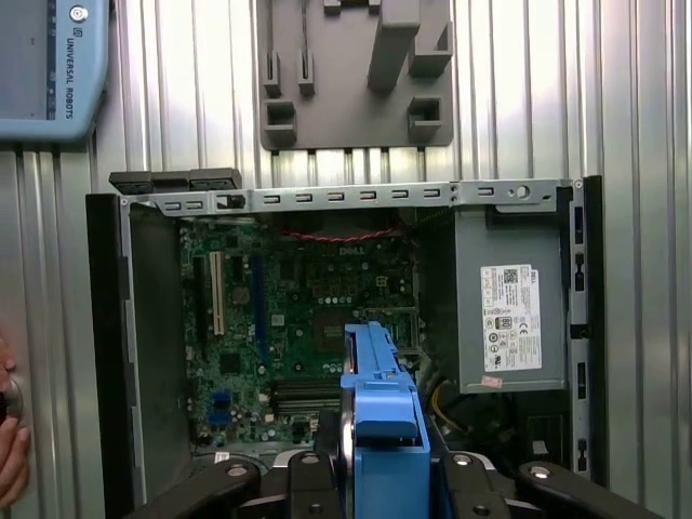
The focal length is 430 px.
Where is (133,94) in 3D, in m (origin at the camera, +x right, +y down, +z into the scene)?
(-0.231, -0.185, 0.460)

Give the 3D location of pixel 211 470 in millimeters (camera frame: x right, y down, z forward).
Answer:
(-33, 50, 103)

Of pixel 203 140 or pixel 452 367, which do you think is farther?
pixel 203 140

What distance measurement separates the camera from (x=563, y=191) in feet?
0.974

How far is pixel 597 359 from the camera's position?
0.302 metres

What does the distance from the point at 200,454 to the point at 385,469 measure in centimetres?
41.0

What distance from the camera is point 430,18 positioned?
456mm

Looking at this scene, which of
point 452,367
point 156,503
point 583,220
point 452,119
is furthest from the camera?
point 452,119

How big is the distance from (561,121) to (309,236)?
339 mm

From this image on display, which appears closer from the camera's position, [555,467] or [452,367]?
[555,467]

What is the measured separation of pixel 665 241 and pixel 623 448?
23.9 cm

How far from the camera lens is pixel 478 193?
0.295m

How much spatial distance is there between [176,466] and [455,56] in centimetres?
51.7

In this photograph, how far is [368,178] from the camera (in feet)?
1.535

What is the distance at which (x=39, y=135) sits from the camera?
1.404 feet

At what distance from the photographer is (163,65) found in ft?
1.510

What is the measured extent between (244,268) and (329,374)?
14.2 cm

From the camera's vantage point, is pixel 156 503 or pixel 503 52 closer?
pixel 156 503

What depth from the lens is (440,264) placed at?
0.360 metres

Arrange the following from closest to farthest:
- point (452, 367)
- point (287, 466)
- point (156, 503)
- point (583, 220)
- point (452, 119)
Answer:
point (156, 503)
point (287, 466)
point (583, 220)
point (452, 367)
point (452, 119)

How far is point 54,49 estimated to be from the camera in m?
0.426

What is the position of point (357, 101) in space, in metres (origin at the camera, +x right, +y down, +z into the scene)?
(0.012, -0.176, 0.457)

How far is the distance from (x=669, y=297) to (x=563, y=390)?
10.31 inches
